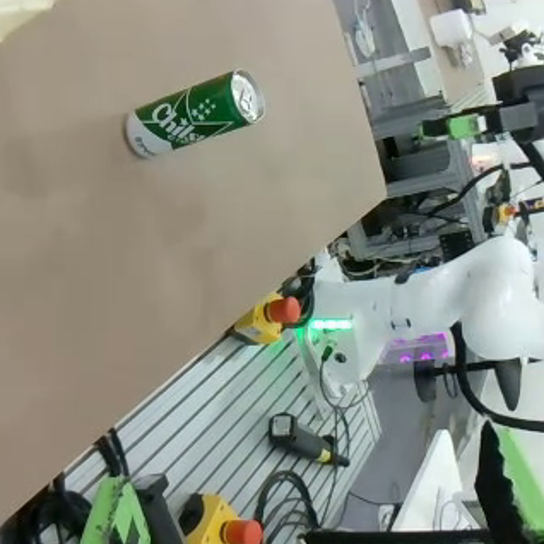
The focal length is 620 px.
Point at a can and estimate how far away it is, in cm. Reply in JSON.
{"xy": [226, 103], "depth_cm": 52.0}
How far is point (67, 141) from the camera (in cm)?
51.3
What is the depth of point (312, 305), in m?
1.10
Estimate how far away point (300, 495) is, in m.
1.06
